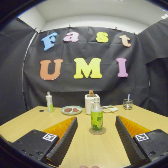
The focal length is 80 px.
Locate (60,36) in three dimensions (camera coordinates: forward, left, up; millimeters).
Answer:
(919, 388, 785)

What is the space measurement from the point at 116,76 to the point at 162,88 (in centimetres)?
69.1

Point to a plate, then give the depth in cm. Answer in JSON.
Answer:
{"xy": [71, 110], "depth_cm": 71.2}

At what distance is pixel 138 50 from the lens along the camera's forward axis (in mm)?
927

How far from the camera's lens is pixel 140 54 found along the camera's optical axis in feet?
3.018

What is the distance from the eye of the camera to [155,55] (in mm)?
682

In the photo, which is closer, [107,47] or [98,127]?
[98,127]

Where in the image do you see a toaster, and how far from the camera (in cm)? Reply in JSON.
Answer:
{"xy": [90, 102], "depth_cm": 58.8}

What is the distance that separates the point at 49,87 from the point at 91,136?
2.458ft

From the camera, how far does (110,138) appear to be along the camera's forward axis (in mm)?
265

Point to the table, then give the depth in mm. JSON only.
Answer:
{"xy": [154, 119], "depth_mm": 316}

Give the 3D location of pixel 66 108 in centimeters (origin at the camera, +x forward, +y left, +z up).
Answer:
(73.0, 18.3, -26.8)

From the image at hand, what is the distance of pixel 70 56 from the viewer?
35.96 inches

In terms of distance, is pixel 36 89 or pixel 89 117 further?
pixel 36 89

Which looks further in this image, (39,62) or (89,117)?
(39,62)

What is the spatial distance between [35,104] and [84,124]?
74.1 cm

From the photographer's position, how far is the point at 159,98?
2.180 ft

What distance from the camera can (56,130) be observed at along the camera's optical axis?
0.092 metres

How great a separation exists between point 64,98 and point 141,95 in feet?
3.356

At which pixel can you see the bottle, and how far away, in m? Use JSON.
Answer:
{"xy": [96, 118], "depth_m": 0.337}

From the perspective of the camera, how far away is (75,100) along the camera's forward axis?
87.1 centimetres

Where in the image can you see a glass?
[127,104]

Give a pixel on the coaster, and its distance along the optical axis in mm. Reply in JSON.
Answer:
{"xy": [97, 132], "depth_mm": 328}
